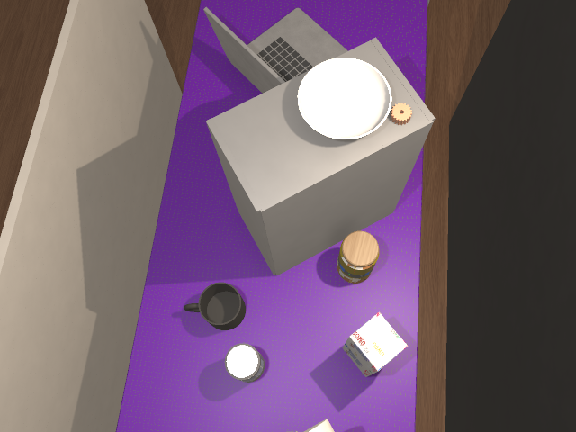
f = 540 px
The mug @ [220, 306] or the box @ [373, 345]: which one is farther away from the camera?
I'd go with the mug.
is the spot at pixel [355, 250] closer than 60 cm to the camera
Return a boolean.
false
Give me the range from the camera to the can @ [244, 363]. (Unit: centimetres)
99.5 cm or so.
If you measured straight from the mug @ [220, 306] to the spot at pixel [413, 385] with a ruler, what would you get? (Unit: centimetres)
Close to 42.9 cm.
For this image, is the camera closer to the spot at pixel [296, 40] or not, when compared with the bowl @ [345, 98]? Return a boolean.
false
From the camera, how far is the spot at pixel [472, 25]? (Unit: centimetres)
219.0 cm.
